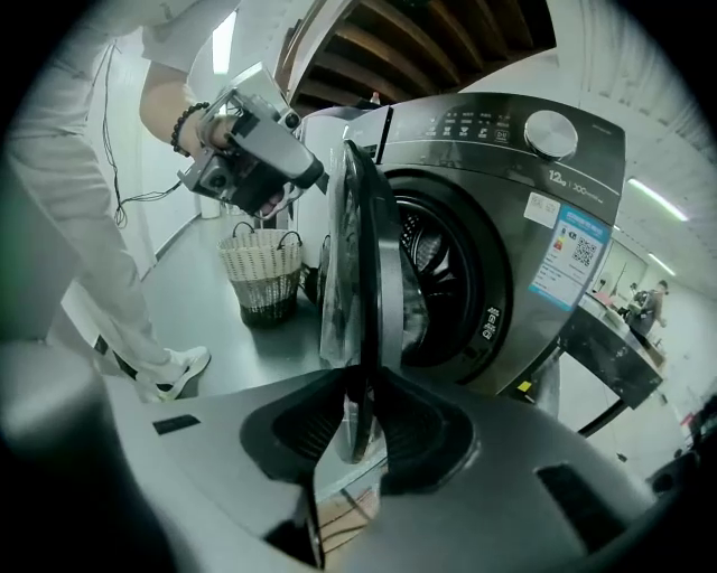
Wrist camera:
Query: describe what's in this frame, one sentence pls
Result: A wide-angle gripper view of a dark front-loading appliance with its round door open, next to a woven basket and a person in white trousers holding a handheld device.
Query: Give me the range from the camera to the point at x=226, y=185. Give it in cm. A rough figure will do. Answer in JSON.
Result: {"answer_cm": 14}
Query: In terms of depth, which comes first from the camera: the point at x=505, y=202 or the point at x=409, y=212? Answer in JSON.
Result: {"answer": "point at x=505, y=202"}
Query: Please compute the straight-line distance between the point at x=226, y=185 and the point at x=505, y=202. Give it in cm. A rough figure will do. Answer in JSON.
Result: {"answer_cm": 33}
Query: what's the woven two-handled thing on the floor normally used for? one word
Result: Storage
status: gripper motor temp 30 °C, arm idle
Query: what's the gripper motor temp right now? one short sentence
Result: The gripper motor is at 30 °C.
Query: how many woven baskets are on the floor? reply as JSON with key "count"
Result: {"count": 1}
